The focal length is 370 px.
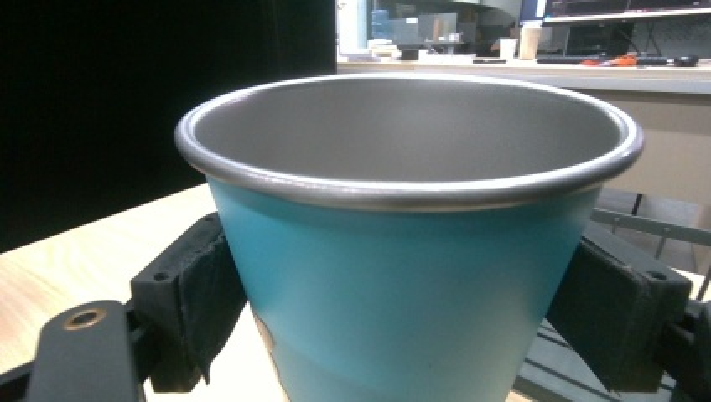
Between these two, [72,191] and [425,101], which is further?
[72,191]

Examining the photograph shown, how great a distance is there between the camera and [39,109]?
78.3 cm

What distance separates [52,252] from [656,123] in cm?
157.0

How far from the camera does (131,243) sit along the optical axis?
43.8 centimetres

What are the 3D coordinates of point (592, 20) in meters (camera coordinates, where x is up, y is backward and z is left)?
(0.770, -1.546, -1.017)

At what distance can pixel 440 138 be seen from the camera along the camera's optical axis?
12.5 centimetres

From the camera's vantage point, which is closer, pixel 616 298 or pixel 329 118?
pixel 616 298

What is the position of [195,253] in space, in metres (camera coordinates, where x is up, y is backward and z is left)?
(-0.011, -0.073, 0.032)

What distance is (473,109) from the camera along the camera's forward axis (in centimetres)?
11.2

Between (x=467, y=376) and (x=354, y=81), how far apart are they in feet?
0.314

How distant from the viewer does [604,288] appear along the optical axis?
0.072 metres

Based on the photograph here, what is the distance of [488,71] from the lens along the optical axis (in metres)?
1.399

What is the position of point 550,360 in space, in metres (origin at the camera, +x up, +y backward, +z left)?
(-0.108, -0.243, -0.132)

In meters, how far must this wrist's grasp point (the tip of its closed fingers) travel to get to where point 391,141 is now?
0.036

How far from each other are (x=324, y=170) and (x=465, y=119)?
0.050 metres

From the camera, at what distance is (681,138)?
1167mm

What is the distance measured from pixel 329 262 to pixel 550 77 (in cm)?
145.0

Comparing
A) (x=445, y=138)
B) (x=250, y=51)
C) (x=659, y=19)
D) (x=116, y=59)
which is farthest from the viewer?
(x=659, y=19)

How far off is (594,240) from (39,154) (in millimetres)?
1046

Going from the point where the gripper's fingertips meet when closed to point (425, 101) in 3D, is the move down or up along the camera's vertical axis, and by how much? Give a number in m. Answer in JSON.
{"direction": "up", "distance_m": 0.040}

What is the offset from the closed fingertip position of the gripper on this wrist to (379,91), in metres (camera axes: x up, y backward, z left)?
(0.045, -0.015, 0.000)

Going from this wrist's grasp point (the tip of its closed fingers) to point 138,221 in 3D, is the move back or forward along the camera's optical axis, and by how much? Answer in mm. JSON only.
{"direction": "forward", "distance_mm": 377}

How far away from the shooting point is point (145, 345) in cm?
6.5

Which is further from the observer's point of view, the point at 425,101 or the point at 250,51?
the point at 250,51

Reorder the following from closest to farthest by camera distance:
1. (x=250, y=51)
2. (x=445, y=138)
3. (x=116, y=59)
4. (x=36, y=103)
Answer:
(x=445, y=138) → (x=36, y=103) → (x=116, y=59) → (x=250, y=51)

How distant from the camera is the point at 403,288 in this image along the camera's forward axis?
0.051 m

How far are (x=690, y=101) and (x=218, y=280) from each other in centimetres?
152.5
